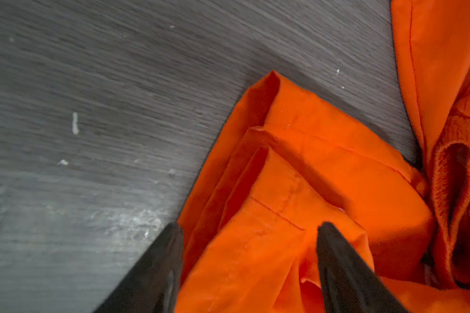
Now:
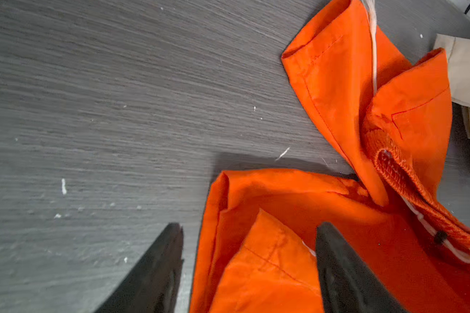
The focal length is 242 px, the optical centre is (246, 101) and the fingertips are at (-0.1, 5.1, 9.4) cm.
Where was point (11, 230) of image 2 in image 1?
out of view
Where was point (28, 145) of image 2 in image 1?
[29, 52]
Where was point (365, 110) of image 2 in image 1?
[467, 89]
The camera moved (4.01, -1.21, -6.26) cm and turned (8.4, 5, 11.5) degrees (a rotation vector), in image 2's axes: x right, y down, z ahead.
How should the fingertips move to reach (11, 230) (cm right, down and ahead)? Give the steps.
Match in image 1: out of view, so can't triangulate
Estimated depth ~ 15.1 cm
Right of the camera ~ -14.7 cm
Down from the camera ~ 7.6 cm
Offset = (right, down, depth) - fingertips = (-14.7, 7.6, 15.1) - (-0.1, 5.1, 9.4) = (-14.6, 2.5, 5.7) cm
If I closed now, would that point be between the fingertips? no
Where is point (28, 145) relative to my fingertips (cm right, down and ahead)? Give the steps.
Match in image 1: (29, 52)
Lens distortion: small
Without the rotation = (29, 52) rotated by (-8.4, -5, -11.5) degrees = (-13, 135)
Shift in x = -13 - 28 = -41 px
Pixels from centre = -13 - 246 = -259 px
Depth = (focal length * move right - pixels from centre * move ahead) / shift = (242 * 4.01 - (-259) * (-6.26)) / (-41) = (970.42 - 1621.34) / (-41) = -650.92 / (-41) = 15.9 cm
Right of the camera ~ -14.4 cm
Down from the camera ~ 2.7 cm
Offset = (right, down, depth) - fingertips = (-14.4, 2.7, 15.9) - (-0.1, 5.1, 9.4) = (-14.3, -2.4, 6.5) cm
If I closed now, would that point be between the fingertips? no
